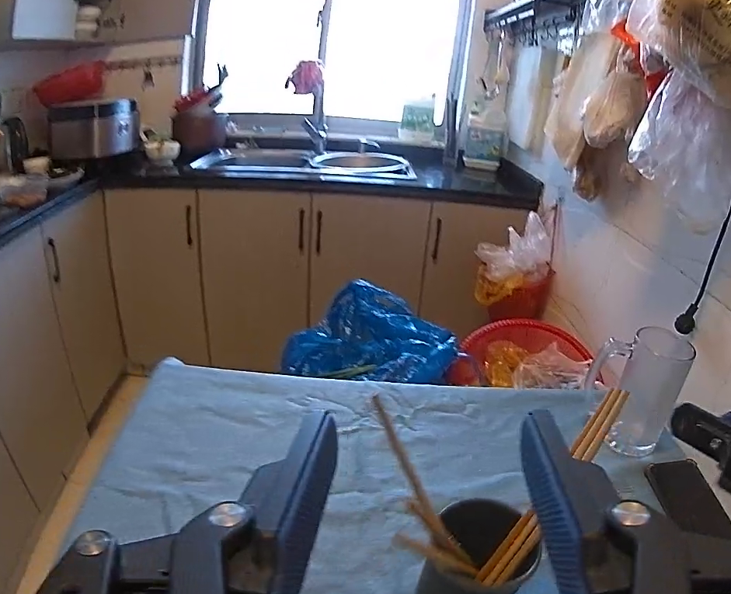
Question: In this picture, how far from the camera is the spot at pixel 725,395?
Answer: The depth is 57 cm.

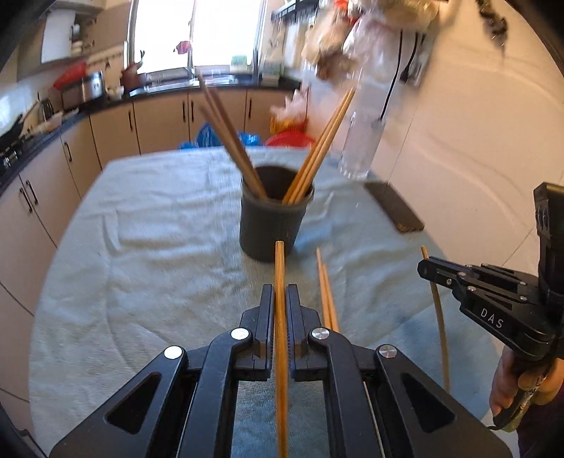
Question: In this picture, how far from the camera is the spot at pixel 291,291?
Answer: The depth is 11 cm.

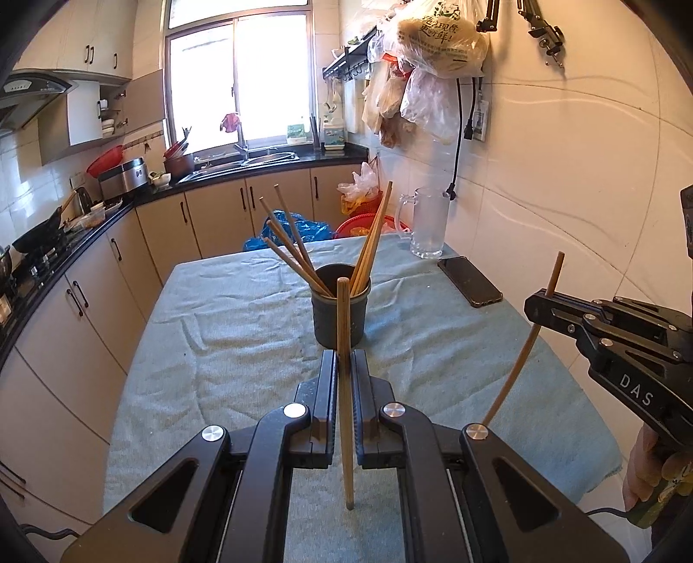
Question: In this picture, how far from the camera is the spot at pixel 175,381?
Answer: The depth is 32 cm.

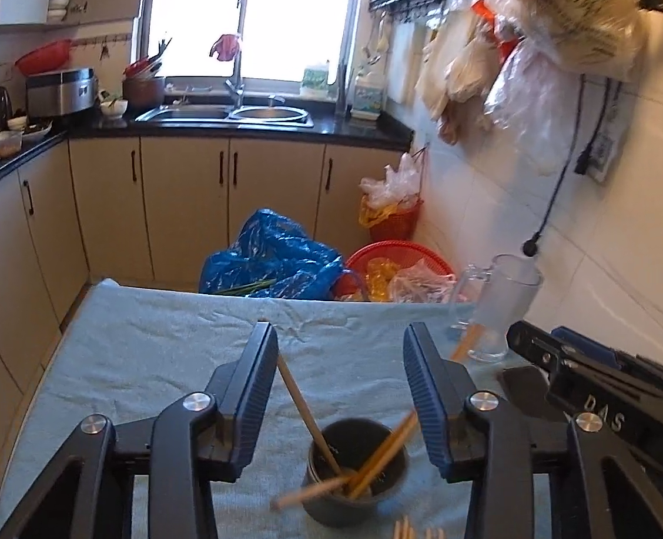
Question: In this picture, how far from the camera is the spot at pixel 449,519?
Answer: The depth is 30 cm.

